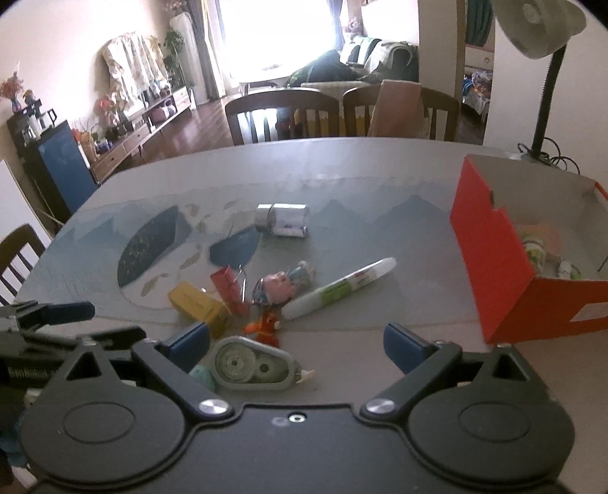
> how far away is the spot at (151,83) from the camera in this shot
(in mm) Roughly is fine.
2843 mm or so.
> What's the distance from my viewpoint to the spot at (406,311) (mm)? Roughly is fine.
It's 269 mm away.
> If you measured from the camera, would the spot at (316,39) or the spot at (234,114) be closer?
the spot at (234,114)
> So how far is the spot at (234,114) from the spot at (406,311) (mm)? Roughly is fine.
They're about 953 mm apart.
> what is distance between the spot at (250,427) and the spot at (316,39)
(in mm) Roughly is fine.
4720 mm
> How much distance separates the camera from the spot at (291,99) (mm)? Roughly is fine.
Roughly 877 mm.
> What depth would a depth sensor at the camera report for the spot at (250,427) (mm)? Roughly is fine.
The spot at (250,427) sits about 50 mm away.
